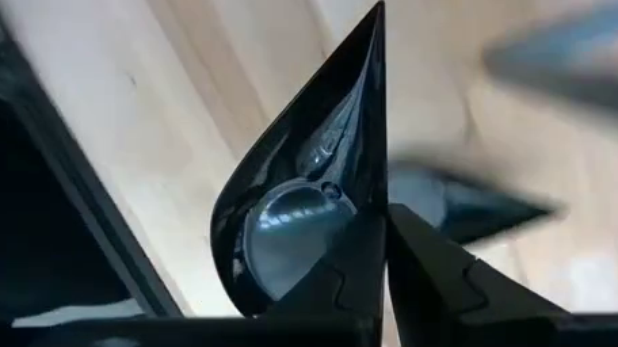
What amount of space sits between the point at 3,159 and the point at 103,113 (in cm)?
7.9

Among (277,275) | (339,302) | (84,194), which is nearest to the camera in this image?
(339,302)

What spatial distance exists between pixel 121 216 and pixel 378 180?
18.1cm

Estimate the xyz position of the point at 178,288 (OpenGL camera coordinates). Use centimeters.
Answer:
(-7.2, -6.4, -25.6)

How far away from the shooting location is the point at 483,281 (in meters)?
0.067

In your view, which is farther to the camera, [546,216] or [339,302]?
[546,216]

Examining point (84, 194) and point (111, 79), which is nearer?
point (111, 79)

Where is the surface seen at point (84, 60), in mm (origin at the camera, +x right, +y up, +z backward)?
(-109, 56, -223)

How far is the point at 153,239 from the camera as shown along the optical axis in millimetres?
249

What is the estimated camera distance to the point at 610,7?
0.179 meters

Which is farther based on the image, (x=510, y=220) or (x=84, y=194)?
(x=84, y=194)

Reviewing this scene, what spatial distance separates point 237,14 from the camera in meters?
0.206

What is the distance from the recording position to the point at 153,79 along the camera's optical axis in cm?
22.1

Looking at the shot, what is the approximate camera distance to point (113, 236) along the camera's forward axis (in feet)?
0.825

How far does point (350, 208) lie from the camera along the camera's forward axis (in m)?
0.115

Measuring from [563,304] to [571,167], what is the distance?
0.077 m

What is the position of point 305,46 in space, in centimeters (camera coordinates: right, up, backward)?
(-0.1, 5.9, -20.6)

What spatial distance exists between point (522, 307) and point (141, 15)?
209mm

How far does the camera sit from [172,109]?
0.225 m

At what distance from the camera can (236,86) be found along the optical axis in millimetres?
216

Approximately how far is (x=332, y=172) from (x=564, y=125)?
0.473 feet

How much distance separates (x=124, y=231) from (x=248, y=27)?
0.129 meters

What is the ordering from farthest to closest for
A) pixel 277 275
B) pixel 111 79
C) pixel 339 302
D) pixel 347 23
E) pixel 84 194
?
pixel 84 194, pixel 111 79, pixel 347 23, pixel 277 275, pixel 339 302
